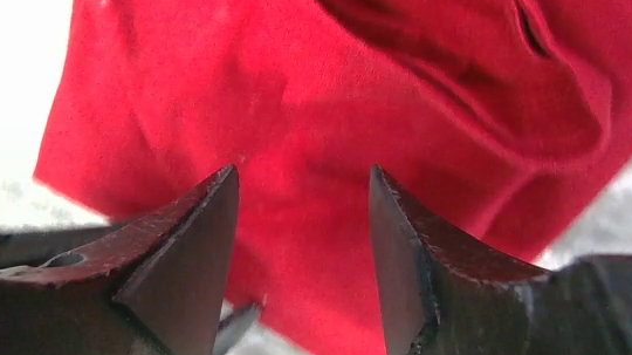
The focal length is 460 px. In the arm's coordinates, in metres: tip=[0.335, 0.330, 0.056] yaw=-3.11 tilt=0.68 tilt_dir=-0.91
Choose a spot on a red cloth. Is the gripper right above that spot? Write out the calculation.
Red cloth: at (302, 13)
Going straight down, the gripper lands at: (335, 147)
Gap right in the picture: about -0.010 m
Gap up in the picture: about 0.049 m
Picture right, in the arm's axes = (cos(yaw), sin(yaw)) = (cos(-3.11), sin(-3.11)) = (-1.000, -0.032)
Picture up, in the arm's axes = (-sin(yaw), cos(yaw)) = (0.032, -1.000)
Move = gap right * picture right + gap up * picture up = -0.010 * (-1.000, -0.032) + 0.049 * (0.032, -1.000) = (0.012, -0.049) m
Target = tip + move = (0.335, 0.330) + (0.012, -0.049) = (0.347, 0.281) m
Distance to move = sqrt(0.012^2 + (-0.049)^2) = 0.050 m
Lined up (within 0.02 m)? 0.050 >= 0.02, so no
